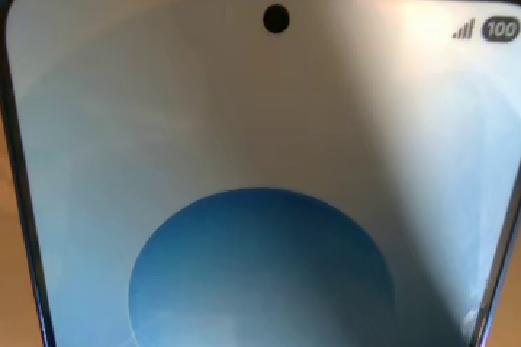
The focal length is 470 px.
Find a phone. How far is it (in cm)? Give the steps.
Position in the image: (276, 131)
Edge pixels: (26, 241), (510, 241)
Apparent size = 510 − 26 = 484 px
Physical size ≈ 7.6 cm
Depth = focal length × physical size ÷ apparent size = 470 × 7.6 ÷ 484 = 7.4 cm
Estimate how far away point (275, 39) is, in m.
0.06
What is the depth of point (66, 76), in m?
0.07
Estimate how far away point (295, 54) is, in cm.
6.3
